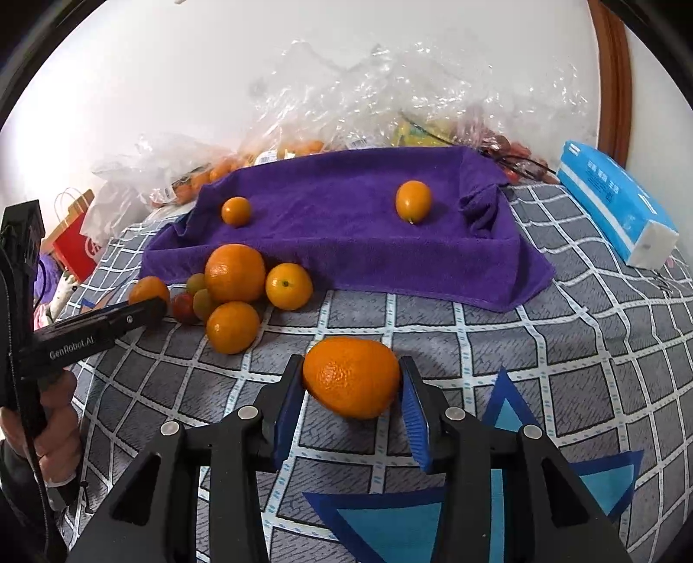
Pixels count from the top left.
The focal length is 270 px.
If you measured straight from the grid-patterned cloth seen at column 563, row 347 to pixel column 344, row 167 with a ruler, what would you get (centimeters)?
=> 30.5 cm
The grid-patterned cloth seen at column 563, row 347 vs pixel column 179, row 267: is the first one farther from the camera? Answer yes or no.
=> No
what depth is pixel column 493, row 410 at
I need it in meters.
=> 0.107 m
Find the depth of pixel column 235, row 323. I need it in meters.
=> 0.149 m
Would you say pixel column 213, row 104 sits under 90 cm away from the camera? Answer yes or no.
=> Yes
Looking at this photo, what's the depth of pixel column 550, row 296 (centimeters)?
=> 14.3 cm
